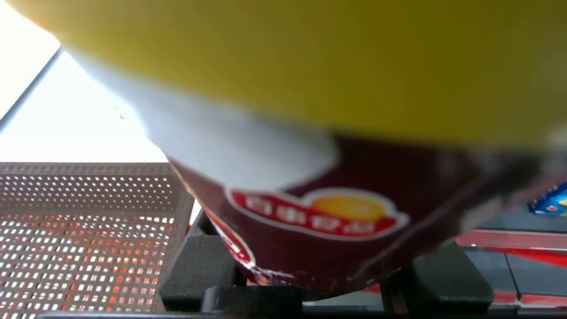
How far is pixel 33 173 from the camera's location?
350mm

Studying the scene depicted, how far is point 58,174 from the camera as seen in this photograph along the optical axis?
34.6 centimetres

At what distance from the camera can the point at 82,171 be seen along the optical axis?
34.3 centimetres
